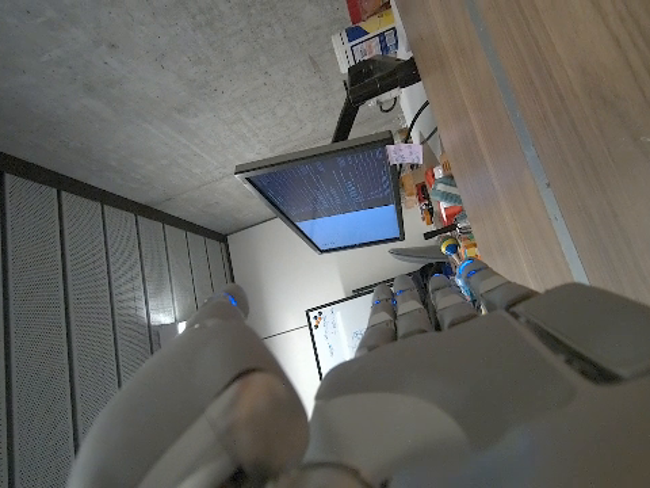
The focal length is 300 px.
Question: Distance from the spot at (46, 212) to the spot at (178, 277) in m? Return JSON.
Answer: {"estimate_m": 0.75}

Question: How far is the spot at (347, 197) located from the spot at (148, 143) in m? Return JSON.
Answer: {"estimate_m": 1.17}

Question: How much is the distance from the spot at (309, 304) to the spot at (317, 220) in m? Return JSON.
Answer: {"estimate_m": 1.53}

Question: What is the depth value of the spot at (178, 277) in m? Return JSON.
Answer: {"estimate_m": 2.10}

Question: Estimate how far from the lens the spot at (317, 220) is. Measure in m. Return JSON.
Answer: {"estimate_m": 0.98}

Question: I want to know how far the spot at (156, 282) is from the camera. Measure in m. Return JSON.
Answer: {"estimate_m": 1.93}

